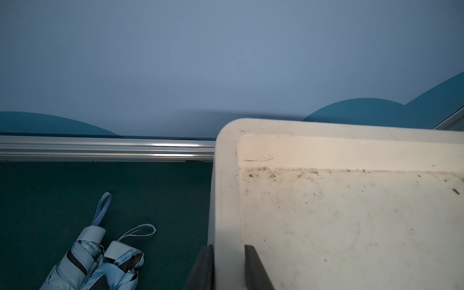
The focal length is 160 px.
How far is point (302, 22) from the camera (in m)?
0.229
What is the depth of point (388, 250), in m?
0.127
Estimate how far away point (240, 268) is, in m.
0.083
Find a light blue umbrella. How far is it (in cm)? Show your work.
Position in the image: (73, 271)
Edges: (75, 241), (100, 259)
Apparent size = √((100 - 75)² + (259 - 241)²) = 31 px
Actual size ≈ 4.8 cm
Distance from the camera = focal length · actual size / apparent size = 160 · 4.8 / 31 = 24.8 cm
